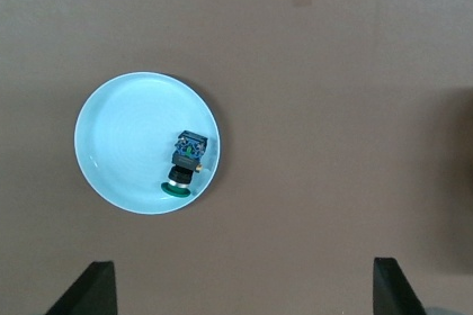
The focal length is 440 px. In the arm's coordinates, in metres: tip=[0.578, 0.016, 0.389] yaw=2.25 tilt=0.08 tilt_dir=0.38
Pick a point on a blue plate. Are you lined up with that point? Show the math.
Blue plate: at (132, 119)
Spot straight below the gripper: (274, 101)
Error right in the picture ≈ -0.182 m
Error up in the picture ≈ -0.019 m
Picture right, in the arm's axes = (cos(yaw), sin(yaw)) = (cos(2.25), sin(2.25)) = (-0.628, 0.778)
Picture up, in the arm's axes = (-sin(yaw), cos(yaw)) = (-0.778, -0.628)
Move = error right × picture right + error up × picture up = -0.182 × (-0.628, 0.778) + (-0.019) × (-0.778, -0.628) = (0.129, -0.130) m
Target = tip + move = (0.578, 0.016) + (0.129, -0.130) = (0.707, -0.114) m
Distance to move = √(0.129² + (-0.130)²) = 0.183 m
Lined up (within 0.02 m)? 0.183 ≥ 0.02, so no
